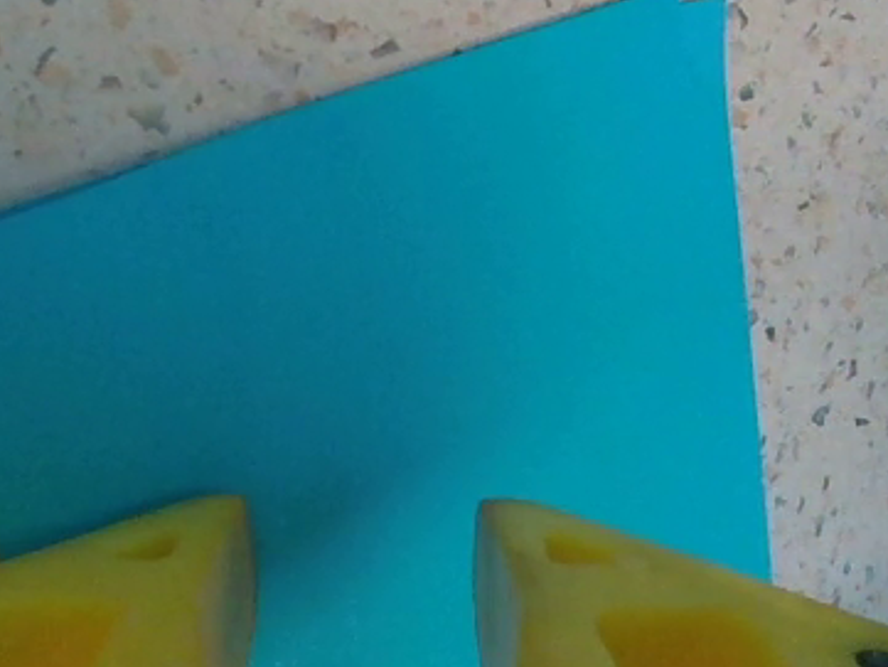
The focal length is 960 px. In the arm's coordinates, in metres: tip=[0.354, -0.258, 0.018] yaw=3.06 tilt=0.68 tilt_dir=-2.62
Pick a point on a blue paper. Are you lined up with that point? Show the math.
Blue paper: at (446, 286)
Where the gripper would land if lowered vertically: (318, 522)
Error right in the image: about 0.016 m
Error up in the image: about 0.023 m
Image right, in the arm's axes = (cos(yaw), sin(yaw)) = (cos(3.06), sin(3.06)) = (-0.997, 0.082)
Image up, in the arm's axes = (-sin(yaw), cos(yaw)) = (-0.082, -0.997)
Move = error right * image right + error up * image up = 0.016 * (-0.997, 0.082) + 0.023 * (-0.082, -0.997) = (-0.018, -0.022) m
New position = tip + move = (0.354, -0.258) + (-0.018, -0.022) = (0.336, -0.280) m
Length of the move = sqrt((-0.018)^2 + (-0.022)^2) = 0.028 m
Lined up (within 0.02 m)? 0.028 >= 0.02, so no
